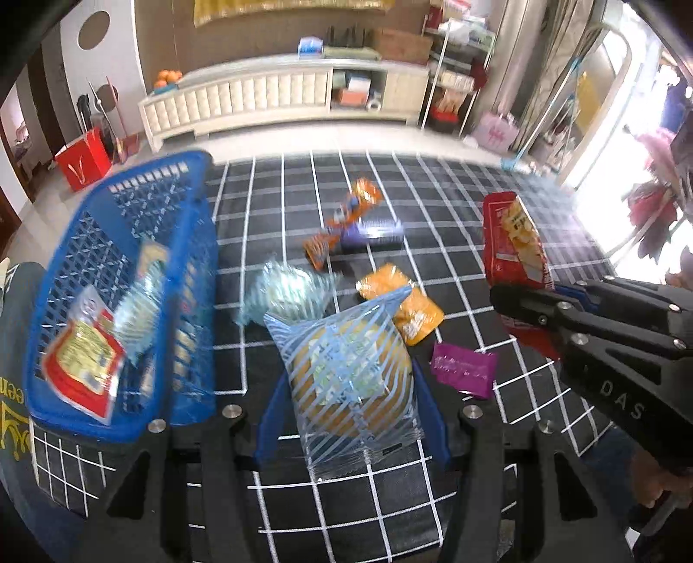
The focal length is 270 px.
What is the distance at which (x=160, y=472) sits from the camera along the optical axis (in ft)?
0.143

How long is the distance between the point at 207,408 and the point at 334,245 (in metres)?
0.243

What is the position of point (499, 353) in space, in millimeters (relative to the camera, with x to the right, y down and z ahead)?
(185, 78, 288)

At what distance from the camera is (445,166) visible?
482mm

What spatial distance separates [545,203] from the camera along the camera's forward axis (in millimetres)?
485

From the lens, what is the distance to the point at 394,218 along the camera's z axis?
383mm

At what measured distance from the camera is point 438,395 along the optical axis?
0.088 metres

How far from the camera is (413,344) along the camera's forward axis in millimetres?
283

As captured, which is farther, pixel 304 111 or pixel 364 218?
pixel 304 111

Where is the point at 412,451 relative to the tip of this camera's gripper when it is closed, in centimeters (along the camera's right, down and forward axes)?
(6.1, 12.4, 9.3)

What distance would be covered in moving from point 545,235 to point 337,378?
52.8 cm

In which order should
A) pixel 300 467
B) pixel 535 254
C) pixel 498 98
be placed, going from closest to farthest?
1. pixel 535 254
2. pixel 300 467
3. pixel 498 98

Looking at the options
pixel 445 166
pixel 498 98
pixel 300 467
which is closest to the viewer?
pixel 300 467

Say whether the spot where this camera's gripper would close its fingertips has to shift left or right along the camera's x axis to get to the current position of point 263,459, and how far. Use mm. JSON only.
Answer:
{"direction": "left", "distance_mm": 26}

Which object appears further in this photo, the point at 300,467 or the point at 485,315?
the point at 485,315

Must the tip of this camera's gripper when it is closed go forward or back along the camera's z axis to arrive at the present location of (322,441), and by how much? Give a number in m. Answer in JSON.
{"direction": "back", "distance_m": 0.025}

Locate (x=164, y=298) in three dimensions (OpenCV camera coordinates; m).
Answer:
(-0.129, 0.005, 0.152)

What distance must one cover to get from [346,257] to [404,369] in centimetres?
24.1

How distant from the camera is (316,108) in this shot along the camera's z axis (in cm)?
123.5

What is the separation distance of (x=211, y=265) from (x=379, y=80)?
58.68 inches

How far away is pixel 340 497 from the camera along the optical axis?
194mm

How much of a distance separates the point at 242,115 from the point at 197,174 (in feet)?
4.403

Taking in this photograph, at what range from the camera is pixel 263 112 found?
3.858 ft

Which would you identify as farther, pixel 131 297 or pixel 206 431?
pixel 131 297

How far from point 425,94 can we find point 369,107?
1.195 feet

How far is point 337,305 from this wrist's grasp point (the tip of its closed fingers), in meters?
0.169

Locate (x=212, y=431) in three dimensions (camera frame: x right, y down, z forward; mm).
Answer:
(-41, 42, 63)
